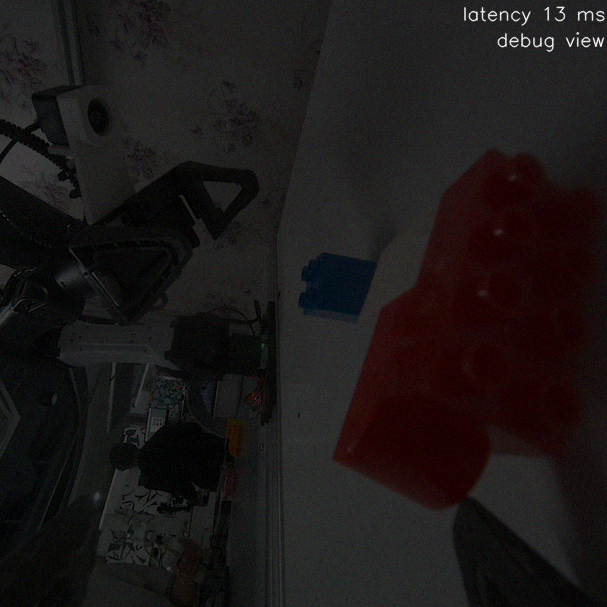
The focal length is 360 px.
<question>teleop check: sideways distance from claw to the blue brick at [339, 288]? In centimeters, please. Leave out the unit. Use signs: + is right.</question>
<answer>+3.9</answer>
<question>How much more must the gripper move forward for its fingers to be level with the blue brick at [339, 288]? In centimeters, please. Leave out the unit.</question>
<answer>11.8</answer>
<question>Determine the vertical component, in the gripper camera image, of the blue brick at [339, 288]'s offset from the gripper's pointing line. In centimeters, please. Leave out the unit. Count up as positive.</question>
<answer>+1.3</answer>
